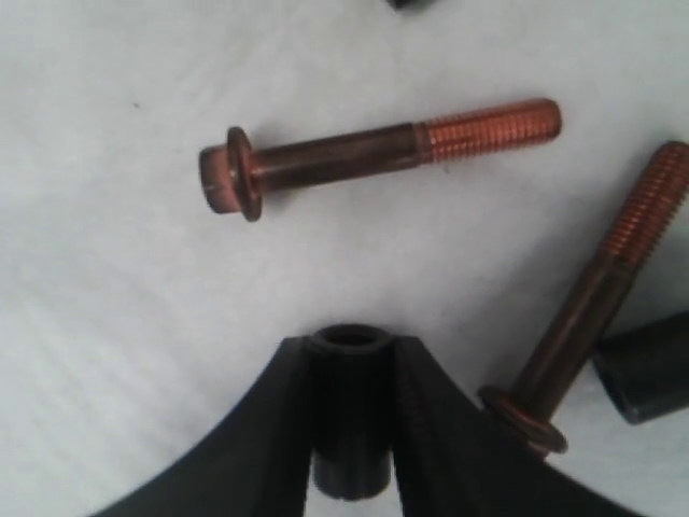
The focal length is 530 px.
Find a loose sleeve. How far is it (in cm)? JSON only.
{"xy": [646, 369], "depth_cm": 10.5}
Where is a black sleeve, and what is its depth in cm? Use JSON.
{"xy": [350, 432], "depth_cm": 10.5}
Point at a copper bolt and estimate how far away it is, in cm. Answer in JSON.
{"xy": [587, 317], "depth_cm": 11.0}
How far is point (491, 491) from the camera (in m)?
0.063
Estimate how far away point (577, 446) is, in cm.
12.5
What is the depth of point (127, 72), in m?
0.121
